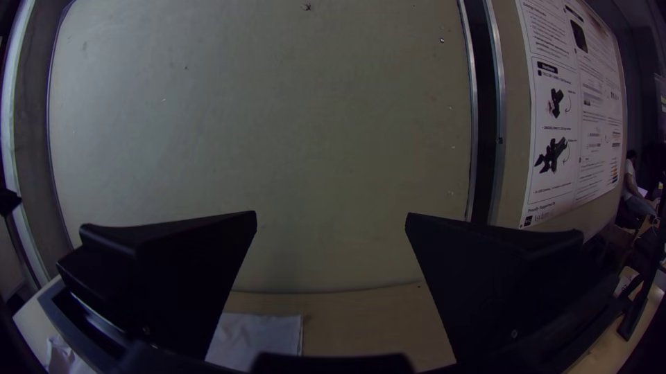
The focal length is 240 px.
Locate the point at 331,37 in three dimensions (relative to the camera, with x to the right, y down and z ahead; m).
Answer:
(-0.001, -0.251, 0.452)

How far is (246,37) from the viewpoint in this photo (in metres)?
0.444

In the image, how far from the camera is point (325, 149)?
0.487 m

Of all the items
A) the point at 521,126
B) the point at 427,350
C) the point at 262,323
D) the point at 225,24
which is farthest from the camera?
the point at 521,126

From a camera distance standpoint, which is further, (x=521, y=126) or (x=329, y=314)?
(x=521, y=126)

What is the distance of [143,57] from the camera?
1.417 feet

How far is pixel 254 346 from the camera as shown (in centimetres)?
33.4

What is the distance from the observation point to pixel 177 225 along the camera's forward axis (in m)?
0.061

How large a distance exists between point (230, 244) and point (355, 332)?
44.9cm

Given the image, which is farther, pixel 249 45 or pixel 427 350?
pixel 249 45

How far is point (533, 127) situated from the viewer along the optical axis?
1.582ft

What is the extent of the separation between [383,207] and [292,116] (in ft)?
0.910

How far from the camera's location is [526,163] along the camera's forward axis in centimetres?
50.0

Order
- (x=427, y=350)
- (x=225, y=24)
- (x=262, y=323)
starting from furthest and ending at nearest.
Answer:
1. (x=225, y=24)
2. (x=262, y=323)
3. (x=427, y=350)

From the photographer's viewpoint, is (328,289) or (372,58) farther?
(328,289)

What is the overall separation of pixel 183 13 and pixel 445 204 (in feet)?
2.618

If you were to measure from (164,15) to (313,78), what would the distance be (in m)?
0.450

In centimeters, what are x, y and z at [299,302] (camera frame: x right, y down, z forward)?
(-7.6, 34.1, 48.4)

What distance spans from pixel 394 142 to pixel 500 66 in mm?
348

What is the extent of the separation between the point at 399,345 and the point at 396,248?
239mm

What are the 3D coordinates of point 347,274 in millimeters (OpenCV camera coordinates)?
(39, 285, 531)

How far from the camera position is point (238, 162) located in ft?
1.587

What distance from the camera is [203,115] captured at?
0.466 m
